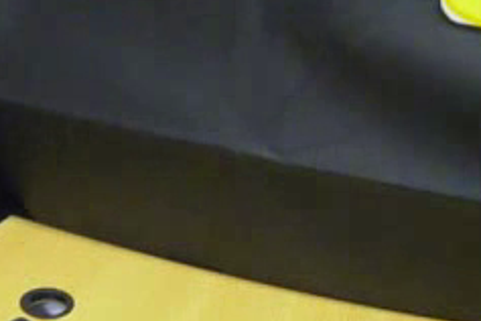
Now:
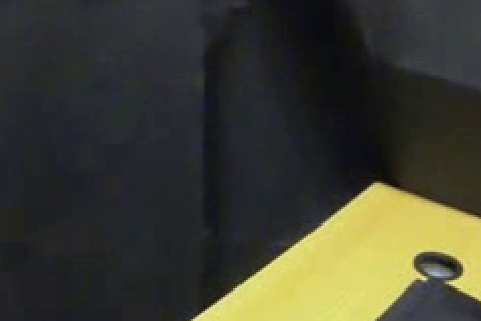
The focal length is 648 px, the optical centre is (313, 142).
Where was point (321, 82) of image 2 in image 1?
out of view
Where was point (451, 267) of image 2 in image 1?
[64, 302]
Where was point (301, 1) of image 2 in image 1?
out of view
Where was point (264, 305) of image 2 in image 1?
out of view
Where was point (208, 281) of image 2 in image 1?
out of view
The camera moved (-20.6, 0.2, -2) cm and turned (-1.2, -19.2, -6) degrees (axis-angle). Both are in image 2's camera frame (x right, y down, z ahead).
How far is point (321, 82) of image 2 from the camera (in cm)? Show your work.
In image 1: out of view, so can't triangulate
Depth: about 80.1 cm
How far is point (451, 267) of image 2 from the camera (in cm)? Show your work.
In image 1: (64, 302)
Lens distortion: too large to triangulate
Depth: about 65.4 cm
